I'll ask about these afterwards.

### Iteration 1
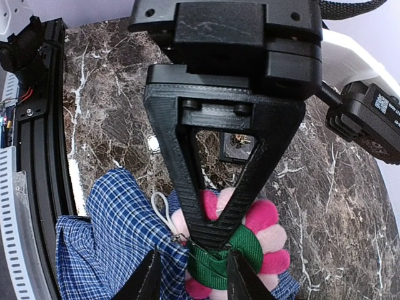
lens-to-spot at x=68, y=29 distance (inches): 16.2
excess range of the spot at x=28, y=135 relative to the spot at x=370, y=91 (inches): 9.1
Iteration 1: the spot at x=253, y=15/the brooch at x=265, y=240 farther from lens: brooch at x=265, y=240

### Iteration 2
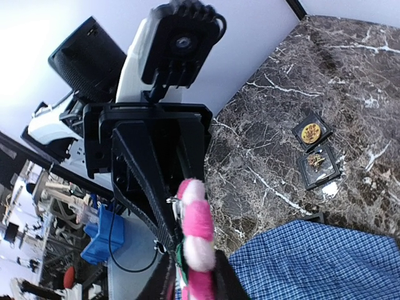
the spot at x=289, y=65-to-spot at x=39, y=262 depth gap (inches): 76.2
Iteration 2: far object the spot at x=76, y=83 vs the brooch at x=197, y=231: spot at x=76, y=83
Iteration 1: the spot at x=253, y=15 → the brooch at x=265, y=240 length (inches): 3.7
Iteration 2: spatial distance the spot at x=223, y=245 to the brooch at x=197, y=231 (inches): 15.5
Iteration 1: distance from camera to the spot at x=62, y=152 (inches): 12.3
